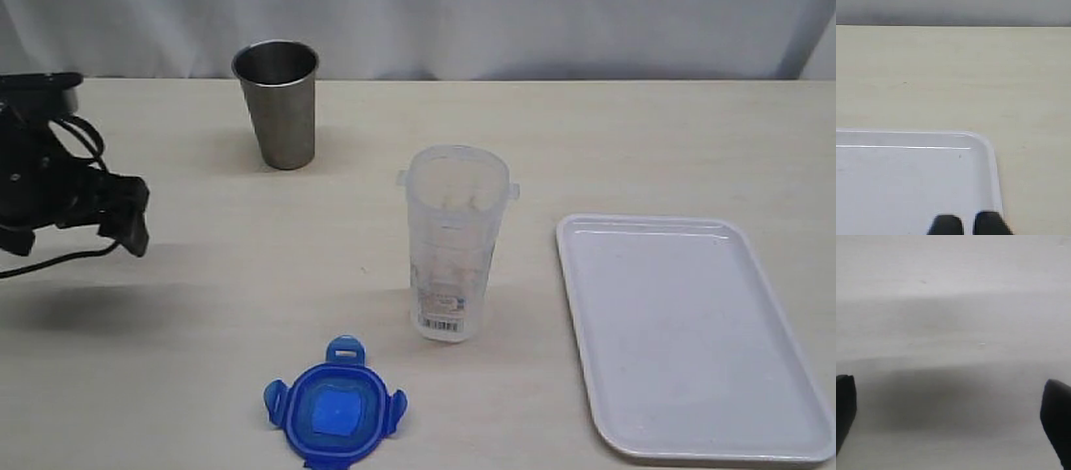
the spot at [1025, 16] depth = 65.0 centimeters
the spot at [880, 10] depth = 63.7 centimeters
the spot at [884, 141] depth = 43.4 centimeters
